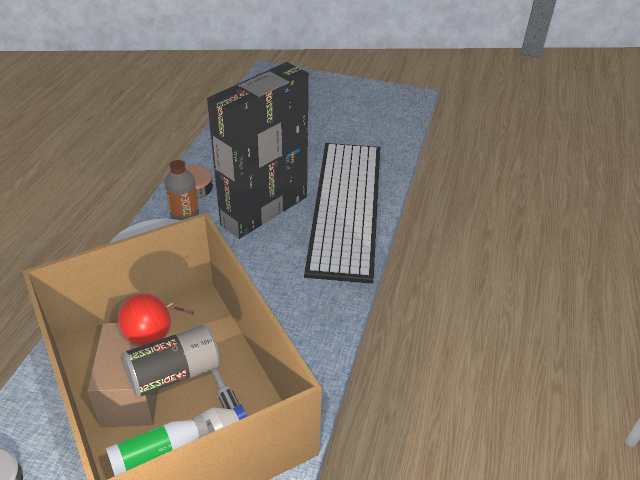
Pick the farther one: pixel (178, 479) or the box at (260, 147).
The box at (260, 147).
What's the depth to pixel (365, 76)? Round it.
10 ft.
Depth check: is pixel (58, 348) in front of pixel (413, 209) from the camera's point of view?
Yep.
